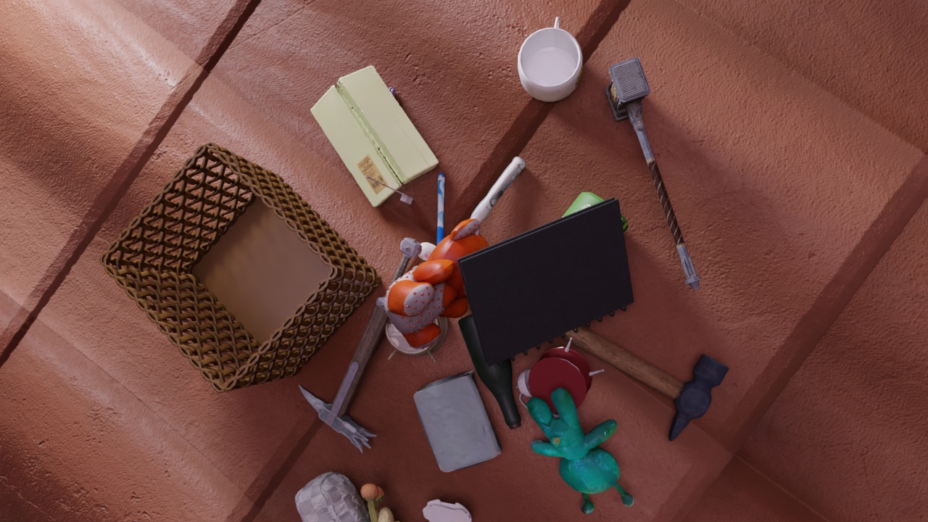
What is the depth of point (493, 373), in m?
0.935
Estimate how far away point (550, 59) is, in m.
0.943
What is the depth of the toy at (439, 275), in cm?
90.0
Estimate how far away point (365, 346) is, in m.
0.954
